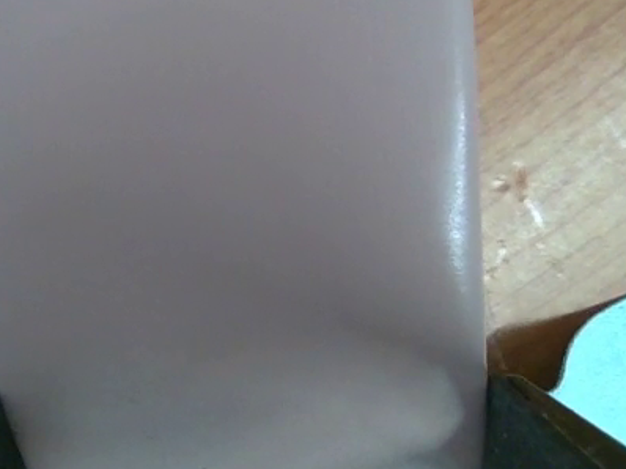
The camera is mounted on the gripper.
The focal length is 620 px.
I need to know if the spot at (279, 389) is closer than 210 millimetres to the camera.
Yes.
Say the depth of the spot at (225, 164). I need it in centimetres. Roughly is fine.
It's 7 centimetres away.
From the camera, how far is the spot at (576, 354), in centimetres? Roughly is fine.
Looks like 13 centimetres.
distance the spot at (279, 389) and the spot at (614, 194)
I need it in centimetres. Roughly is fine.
Around 8 centimetres.
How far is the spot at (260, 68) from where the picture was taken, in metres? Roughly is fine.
I'd say 0.07 metres.
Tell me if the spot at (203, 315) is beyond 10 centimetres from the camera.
No.
